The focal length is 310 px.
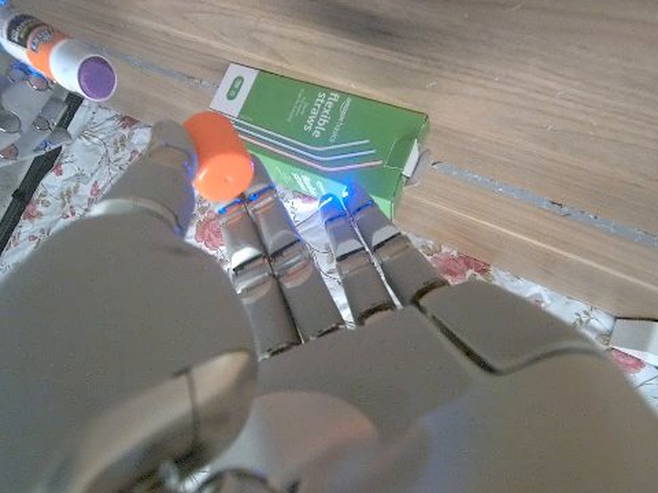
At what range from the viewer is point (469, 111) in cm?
22.5

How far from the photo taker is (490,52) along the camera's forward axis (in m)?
0.177

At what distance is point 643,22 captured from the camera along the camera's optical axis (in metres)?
0.136

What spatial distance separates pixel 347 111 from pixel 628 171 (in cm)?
20.0

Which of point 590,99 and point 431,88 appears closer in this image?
point 590,99

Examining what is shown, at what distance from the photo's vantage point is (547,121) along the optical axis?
0.667 feet

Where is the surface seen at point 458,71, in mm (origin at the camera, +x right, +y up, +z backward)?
(81, 101, -197)

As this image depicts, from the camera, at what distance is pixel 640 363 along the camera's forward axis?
475 millimetres

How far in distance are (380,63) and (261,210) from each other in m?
0.148

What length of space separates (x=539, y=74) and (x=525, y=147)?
67 mm

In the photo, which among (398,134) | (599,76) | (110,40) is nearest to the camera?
(599,76)

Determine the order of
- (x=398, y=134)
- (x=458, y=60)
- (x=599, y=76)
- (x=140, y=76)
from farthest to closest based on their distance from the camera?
(x=140, y=76) → (x=398, y=134) → (x=458, y=60) → (x=599, y=76)

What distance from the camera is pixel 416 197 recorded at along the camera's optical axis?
0.406 m

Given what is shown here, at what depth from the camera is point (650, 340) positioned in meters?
0.429

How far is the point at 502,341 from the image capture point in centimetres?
6.2

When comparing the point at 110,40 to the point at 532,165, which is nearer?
the point at 532,165

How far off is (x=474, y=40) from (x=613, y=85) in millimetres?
73

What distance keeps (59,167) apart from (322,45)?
2.676ft

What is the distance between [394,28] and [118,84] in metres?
0.526

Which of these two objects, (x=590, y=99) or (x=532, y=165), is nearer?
(x=590, y=99)

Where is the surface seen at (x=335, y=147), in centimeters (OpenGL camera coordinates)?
(0.5, 7.5, -25.7)

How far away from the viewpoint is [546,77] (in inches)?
6.93

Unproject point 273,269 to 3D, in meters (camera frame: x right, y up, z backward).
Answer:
(-0.022, -0.008, -0.120)
